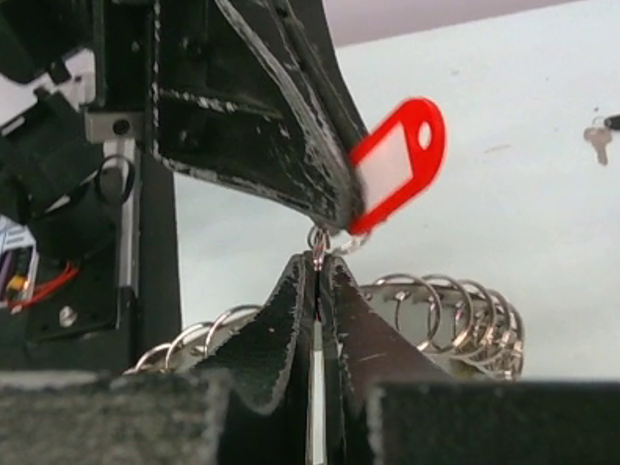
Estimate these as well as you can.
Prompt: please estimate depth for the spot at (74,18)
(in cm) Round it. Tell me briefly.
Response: Around 26 centimetres.

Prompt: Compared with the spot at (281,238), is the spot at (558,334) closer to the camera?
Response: yes

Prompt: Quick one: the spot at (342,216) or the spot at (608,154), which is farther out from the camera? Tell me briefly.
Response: The spot at (608,154) is the farther one.

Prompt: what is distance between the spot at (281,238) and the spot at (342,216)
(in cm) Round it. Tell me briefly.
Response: It comes to 38 centimetres.

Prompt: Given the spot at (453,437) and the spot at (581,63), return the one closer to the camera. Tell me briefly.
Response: The spot at (453,437), by the look of it.

